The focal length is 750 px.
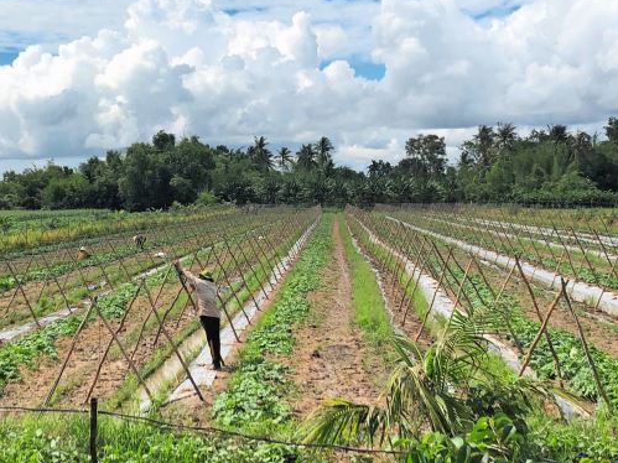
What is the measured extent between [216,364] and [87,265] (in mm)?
16517

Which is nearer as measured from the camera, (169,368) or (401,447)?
(401,447)

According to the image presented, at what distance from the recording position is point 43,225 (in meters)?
46.4

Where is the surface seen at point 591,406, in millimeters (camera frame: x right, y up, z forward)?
(3434, -2180, 9660)

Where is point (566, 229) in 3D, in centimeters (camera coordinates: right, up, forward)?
(1272, 2, 3952)

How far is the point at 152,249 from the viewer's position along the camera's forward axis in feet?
114

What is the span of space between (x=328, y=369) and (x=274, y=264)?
16.2 m

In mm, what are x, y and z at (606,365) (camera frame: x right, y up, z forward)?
(4306, -1997, 11560)

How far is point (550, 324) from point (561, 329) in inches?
42.2

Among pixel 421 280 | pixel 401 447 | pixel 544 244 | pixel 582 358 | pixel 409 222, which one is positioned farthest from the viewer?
pixel 409 222

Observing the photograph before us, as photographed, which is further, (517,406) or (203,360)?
(203,360)

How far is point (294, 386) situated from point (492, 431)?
18.6 ft

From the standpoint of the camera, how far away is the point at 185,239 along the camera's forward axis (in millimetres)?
38641

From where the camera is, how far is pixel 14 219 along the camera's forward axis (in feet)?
198

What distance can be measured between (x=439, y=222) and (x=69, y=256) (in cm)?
3682

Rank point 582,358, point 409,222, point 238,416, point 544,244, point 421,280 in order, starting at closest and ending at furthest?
1. point 238,416
2. point 582,358
3. point 421,280
4. point 544,244
5. point 409,222

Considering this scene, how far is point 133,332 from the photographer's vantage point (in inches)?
582

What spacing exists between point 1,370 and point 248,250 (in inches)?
774

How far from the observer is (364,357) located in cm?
1277

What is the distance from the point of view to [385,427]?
565 centimetres

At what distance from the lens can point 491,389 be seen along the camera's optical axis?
5854 mm

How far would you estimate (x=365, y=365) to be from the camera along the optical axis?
12109 millimetres
